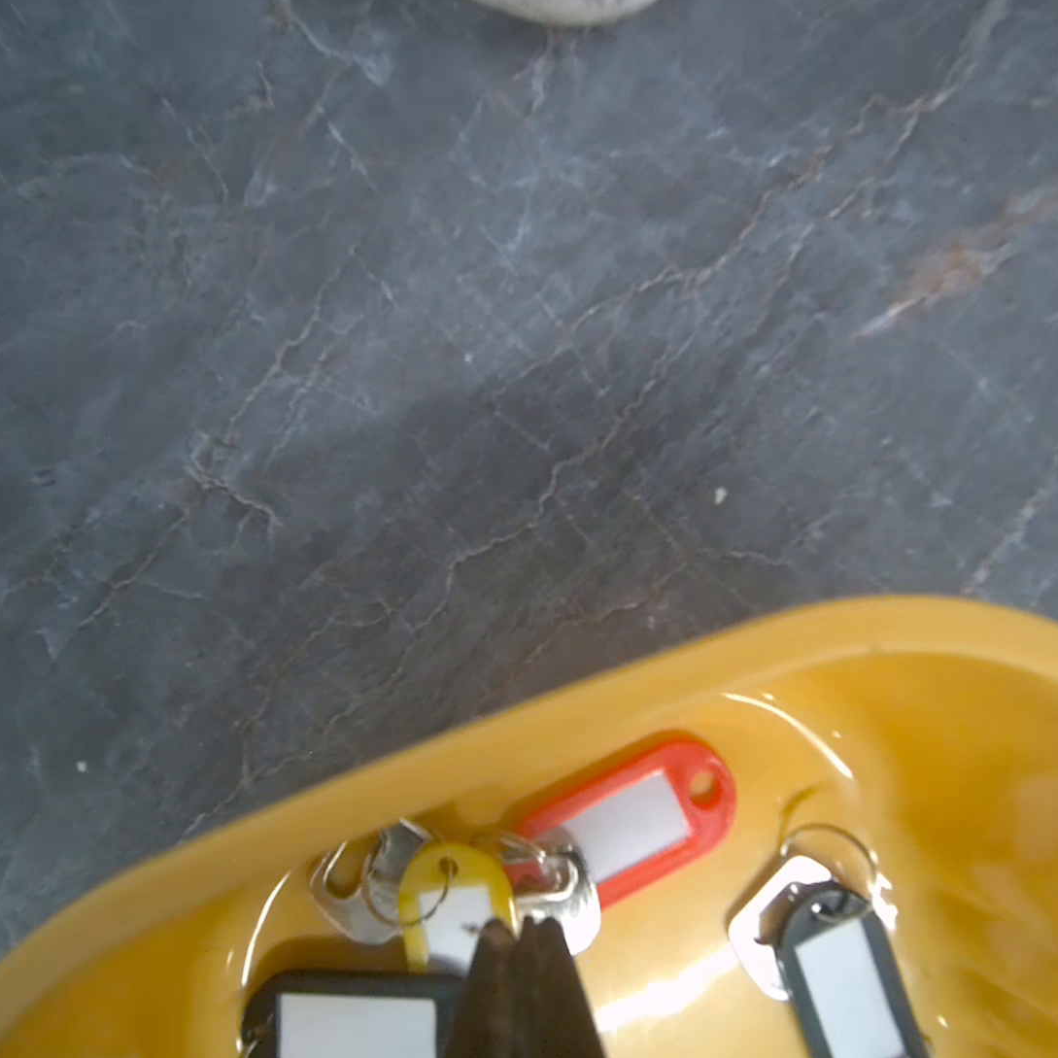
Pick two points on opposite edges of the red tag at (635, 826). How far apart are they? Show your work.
Real size ≈ 2.2 cm
Edge pixels: (608, 773), (662, 876)
Size in the image = √((662 - 608)² + (876 - 773)²) = 116 px
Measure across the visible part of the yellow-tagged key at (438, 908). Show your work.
Real size ≈ 2.2 cm
Edge pixels: (399, 914), (513, 898)
Size in the image = √((513 - 399)² + (914 - 898)²) = 115 px
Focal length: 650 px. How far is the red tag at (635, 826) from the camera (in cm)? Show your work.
Distance = focal length × real size / size in the image = 650 × 2.2 / 116 = 12.3 cm
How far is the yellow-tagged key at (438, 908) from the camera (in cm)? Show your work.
Distance = focal length × real size / size in the image = 650 × 2.2 / 115 = 12.4 cm
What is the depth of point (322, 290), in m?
0.129
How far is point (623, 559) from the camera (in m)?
0.133
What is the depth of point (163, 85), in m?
0.128
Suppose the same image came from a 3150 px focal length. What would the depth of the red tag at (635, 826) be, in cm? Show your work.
Distance = focal length × real size / size in the image = 3150 × 2.2 / 116 = 59.7 cm
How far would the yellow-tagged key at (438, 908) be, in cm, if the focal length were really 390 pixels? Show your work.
Distance = focal length × real size / size in the image = 390 × 2.2 / 115 = 7.5 cm
